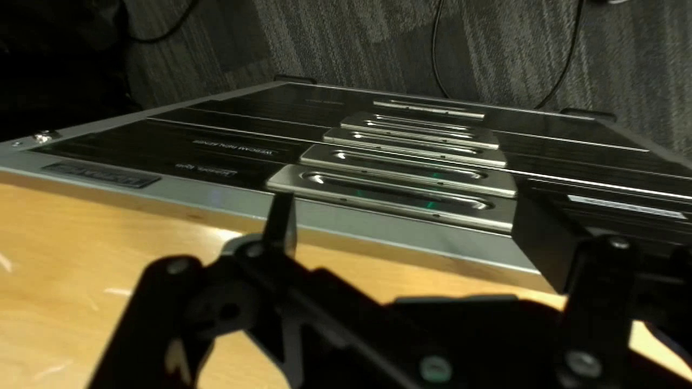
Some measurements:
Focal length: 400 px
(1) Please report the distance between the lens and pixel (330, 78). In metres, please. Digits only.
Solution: 1.144
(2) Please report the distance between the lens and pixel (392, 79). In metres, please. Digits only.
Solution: 1.094
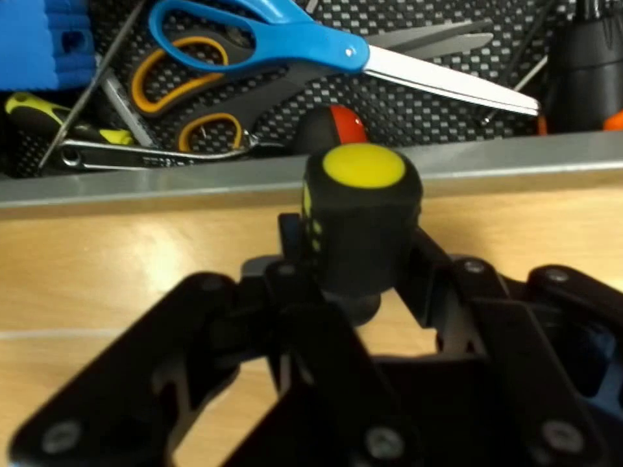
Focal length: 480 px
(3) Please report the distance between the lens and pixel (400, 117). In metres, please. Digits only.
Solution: 0.288
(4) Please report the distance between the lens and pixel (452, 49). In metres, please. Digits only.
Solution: 0.266
